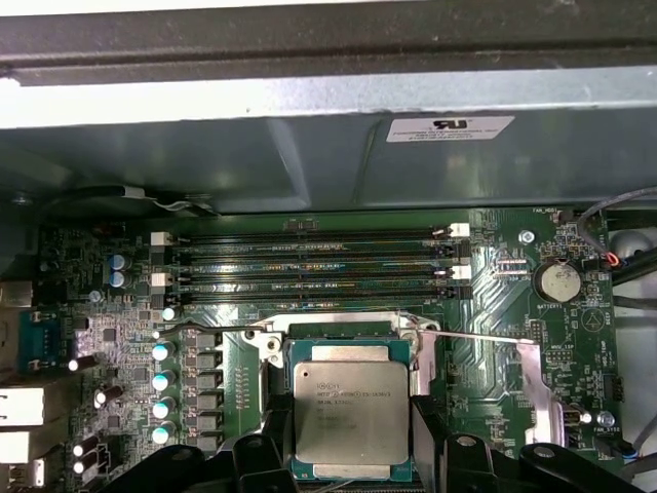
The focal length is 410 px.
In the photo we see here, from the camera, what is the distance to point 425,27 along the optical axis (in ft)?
0.216

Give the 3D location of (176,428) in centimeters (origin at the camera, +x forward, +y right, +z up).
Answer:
(21.2, -8.0, -9.3)

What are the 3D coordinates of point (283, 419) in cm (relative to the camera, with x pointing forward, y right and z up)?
(13.3, -1.5, -5.5)

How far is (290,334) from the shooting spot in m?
0.212

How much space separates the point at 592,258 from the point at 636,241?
39mm

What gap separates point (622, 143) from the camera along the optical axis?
12.0 cm

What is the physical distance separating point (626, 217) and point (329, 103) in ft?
0.775

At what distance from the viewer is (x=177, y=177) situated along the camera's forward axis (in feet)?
0.518

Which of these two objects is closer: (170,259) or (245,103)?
(245,103)

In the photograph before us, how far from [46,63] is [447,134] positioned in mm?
91

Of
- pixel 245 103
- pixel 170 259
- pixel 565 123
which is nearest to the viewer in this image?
pixel 245 103

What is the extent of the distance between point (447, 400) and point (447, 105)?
0.181 metres

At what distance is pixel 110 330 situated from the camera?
215mm

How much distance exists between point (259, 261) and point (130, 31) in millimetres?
154

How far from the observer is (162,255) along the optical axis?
201 mm

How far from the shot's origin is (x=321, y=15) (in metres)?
0.067

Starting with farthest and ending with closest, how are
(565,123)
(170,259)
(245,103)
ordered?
1. (170,259)
2. (565,123)
3. (245,103)

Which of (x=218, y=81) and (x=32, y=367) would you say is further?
(x=32, y=367)

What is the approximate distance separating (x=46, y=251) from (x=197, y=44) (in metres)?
0.201

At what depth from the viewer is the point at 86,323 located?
215 mm

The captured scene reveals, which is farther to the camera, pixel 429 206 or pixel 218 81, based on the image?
pixel 429 206

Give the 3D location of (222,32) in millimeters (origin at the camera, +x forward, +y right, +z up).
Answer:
(67, -18, 36)

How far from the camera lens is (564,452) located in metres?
0.102
